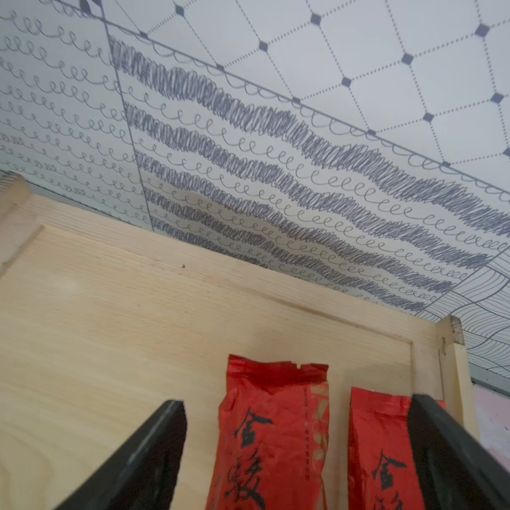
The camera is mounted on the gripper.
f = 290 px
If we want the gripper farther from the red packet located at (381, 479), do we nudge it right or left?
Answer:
left
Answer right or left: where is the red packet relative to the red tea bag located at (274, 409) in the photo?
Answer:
right
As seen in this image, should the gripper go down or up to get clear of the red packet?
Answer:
up
